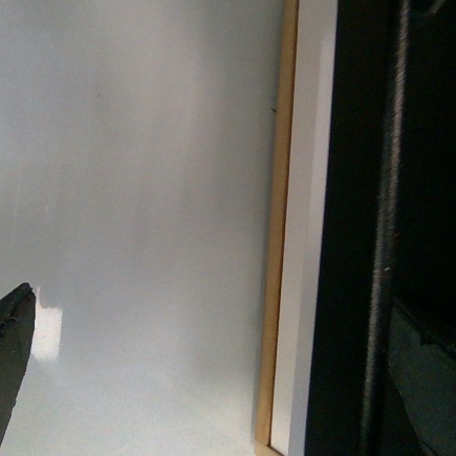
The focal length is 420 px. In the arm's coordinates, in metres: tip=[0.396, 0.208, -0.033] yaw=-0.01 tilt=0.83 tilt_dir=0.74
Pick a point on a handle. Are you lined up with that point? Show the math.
Handle: pixel (386, 215)
Going straight down, the gripper lands at: (21, 254)
Gap right in the picture ≈ 0.020 m
Gap up in the picture ≈ 0.021 m
Picture right, in the arm's axes = (cos(yaw), sin(yaw)) = (cos(-0.01), sin(-0.01)) = (1.000, -0.010)
Picture up, in the arm's axes = (-sin(yaw), cos(yaw)) = (0.010, 1.000)
Move = gap right * picture right + gap up * picture up = 0.020 * (1.000, -0.010) + 0.021 * (0.010, 1.000) = (0.020, 0.021) m
Goal = tip + move = (0.396, 0.208) + (0.020, 0.021) = (0.416, 0.229) m
Length of the move = sqrt(0.020^2 + 0.021^2) = 0.029 m
Lined up (within 0.02 m)? 0.029 >= 0.02, so no
